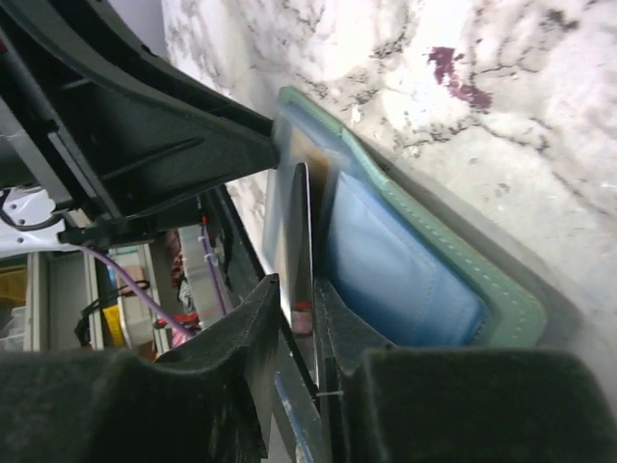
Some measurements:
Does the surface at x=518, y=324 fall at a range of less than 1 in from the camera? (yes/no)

No

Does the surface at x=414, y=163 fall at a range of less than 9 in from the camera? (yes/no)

Yes

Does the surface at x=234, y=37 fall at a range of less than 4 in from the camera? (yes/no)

No

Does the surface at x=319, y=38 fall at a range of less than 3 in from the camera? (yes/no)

No

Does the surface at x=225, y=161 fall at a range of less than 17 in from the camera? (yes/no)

Yes

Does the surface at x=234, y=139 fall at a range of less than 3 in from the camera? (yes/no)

No

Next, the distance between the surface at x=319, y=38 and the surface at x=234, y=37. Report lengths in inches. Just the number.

4.9

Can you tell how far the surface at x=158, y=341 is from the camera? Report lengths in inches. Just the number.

85.4

